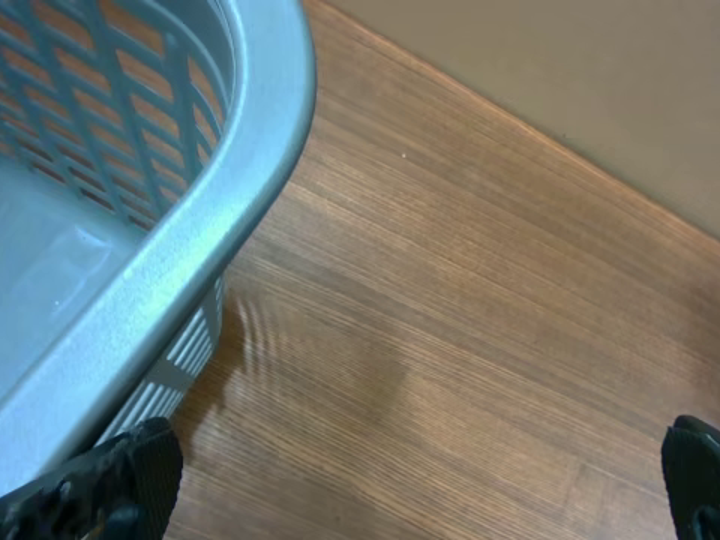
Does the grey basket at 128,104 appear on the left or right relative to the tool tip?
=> left
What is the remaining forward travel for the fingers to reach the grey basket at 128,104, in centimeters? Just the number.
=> 14.7
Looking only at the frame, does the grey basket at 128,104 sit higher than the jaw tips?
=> yes
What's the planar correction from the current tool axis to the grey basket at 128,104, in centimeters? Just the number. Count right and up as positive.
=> [-12.7, 4.5]
